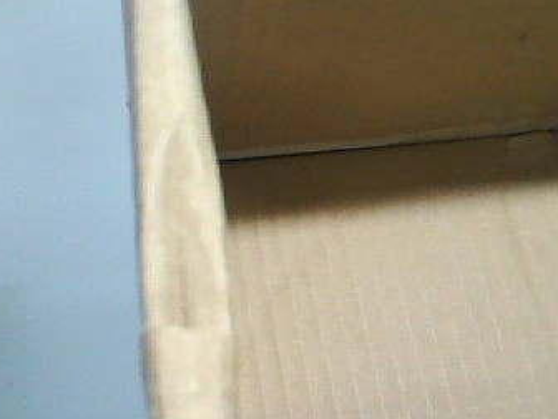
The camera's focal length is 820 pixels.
Less than 15cm between the lens and point x=171, y=207? Answer yes or no. -> yes
Guess how far point x=409, y=2 is from the lens. -> 27.8cm
How far is point x=178, y=320 from me, looking through this camera? -> 10.1cm
Distance of point x=487, y=123 from the lens? -> 32.7cm
What's the distance to point x=367, y=50 from the camera position? -> 29.7cm
Between point x=213, y=67 and point x=392, y=210, which is at greater depth? -> point x=392, y=210
Let me check the distance from point x=409, y=2 to point x=487, y=123. -> 7.2cm
